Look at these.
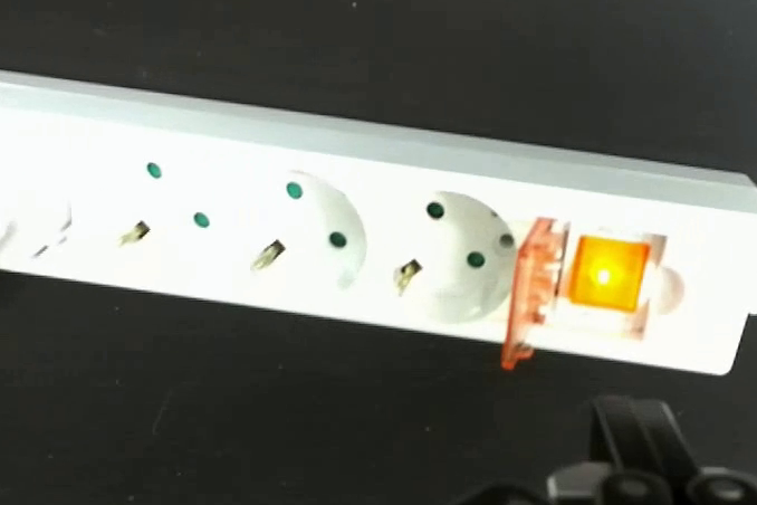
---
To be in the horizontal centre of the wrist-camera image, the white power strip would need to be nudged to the right.
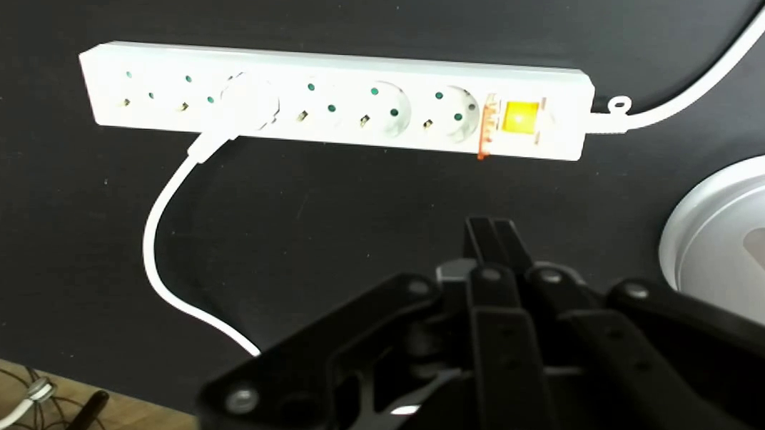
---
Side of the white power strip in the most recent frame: right.
